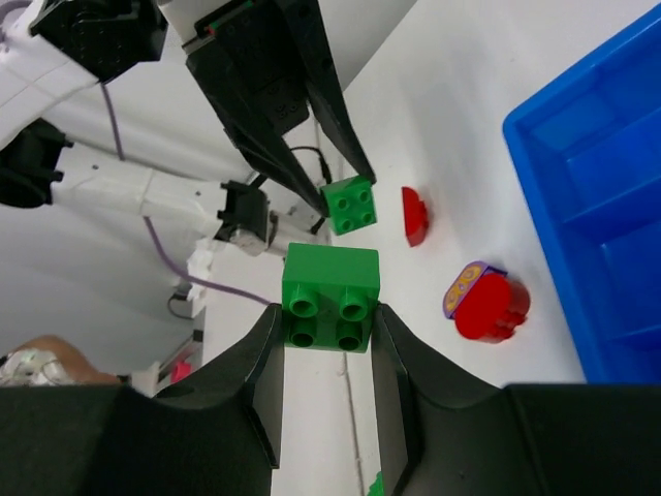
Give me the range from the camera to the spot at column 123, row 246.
1.285 m
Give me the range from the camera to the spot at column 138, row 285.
1.464 m
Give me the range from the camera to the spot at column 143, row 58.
0.300 m
